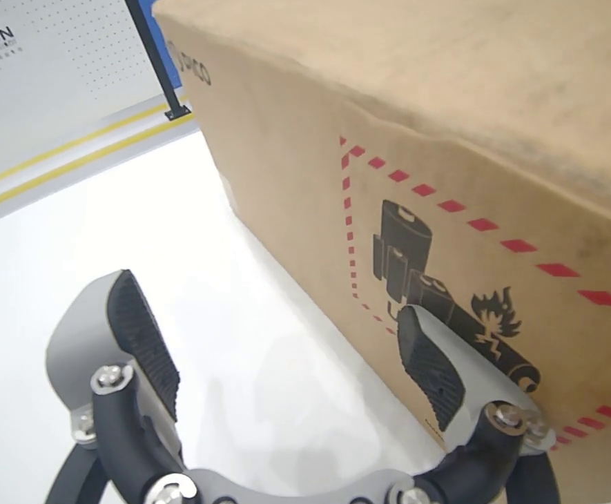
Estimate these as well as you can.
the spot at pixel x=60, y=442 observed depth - 18.9cm
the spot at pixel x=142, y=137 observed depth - 187.9cm
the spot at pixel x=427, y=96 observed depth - 8.0cm
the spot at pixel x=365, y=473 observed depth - 15.8cm
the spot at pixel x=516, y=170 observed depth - 6.4cm
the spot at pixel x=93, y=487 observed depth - 7.0cm
